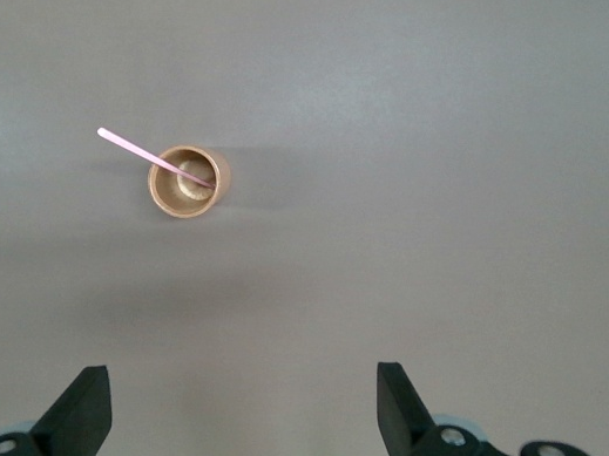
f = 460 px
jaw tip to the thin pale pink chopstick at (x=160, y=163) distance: 43.1 cm
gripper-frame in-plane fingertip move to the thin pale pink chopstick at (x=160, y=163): 12.5 cm left and 6.7 cm up
